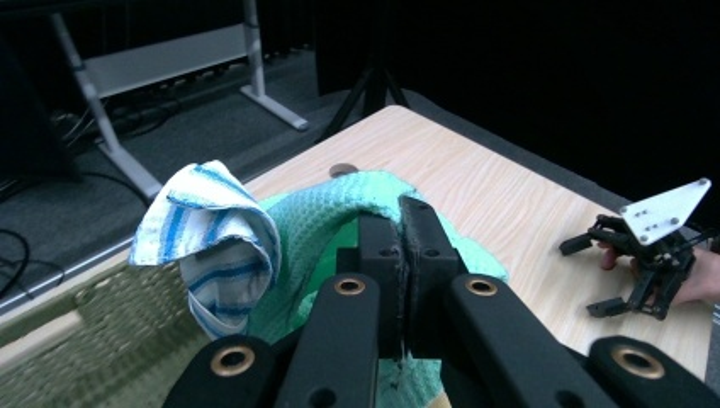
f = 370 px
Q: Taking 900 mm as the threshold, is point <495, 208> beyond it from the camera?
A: no
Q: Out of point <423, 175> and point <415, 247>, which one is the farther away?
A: point <423, 175>
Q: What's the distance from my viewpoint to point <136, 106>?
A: 1853 mm
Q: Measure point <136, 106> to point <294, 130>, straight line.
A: 813 mm
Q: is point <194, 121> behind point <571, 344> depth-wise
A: yes
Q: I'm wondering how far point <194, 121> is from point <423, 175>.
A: 1566 mm
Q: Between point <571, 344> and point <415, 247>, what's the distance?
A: 442 mm
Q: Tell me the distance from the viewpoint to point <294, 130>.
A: 1845 mm
